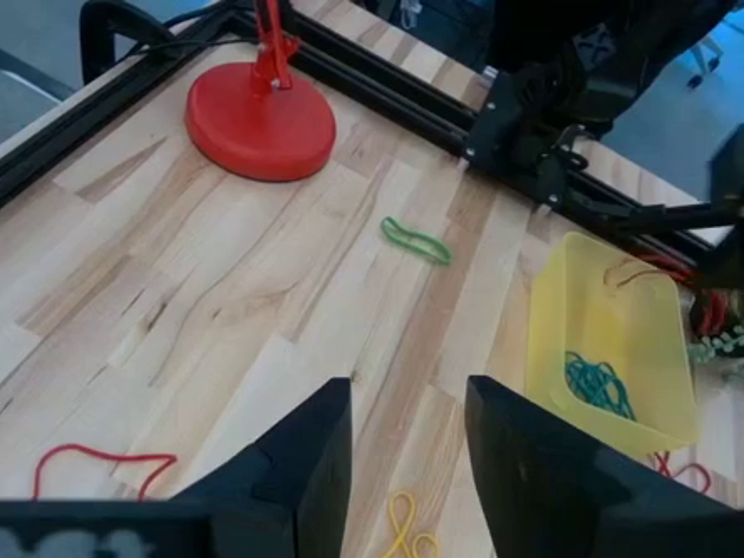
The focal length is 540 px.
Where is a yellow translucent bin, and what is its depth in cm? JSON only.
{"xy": [614, 324], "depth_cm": 56.7}
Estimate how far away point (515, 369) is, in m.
0.493
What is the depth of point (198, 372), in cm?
39.7
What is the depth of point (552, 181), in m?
0.620
